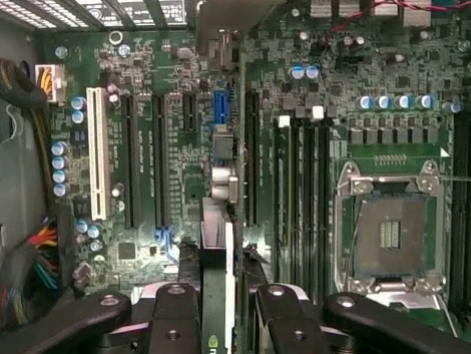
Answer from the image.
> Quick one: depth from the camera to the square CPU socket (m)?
Around 0.271 m.
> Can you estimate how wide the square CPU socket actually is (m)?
The square CPU socket: about 0.047 m.
